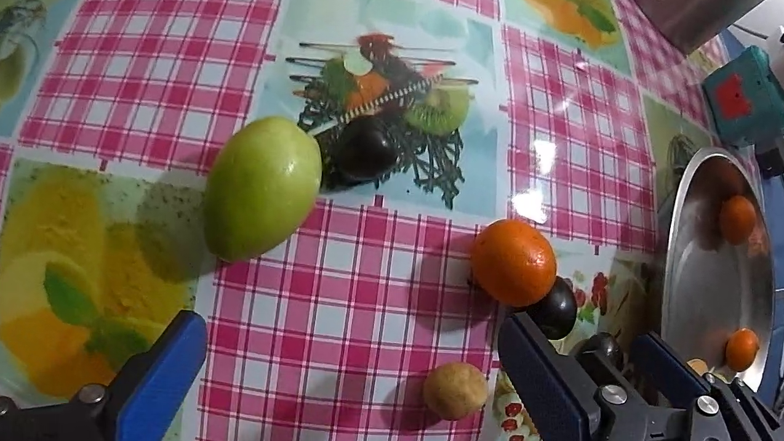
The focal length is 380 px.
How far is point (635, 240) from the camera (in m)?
0.179
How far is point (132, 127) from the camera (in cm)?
14.9
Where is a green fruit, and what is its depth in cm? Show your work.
Position in the image: (263, 182)
Opposite edges: (226, 260), (294, 123)
Apparent size = sqrt((294 - 226)^2 + (260 - 123)^2) = 153 px
True size: about 5.2 cm
Depth = focal length * true size / apparent size = 380 * 5.2 / 153 = 12.9 cm
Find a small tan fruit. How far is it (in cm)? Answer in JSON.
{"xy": [455, 390], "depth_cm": 12.6}
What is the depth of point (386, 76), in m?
0.173
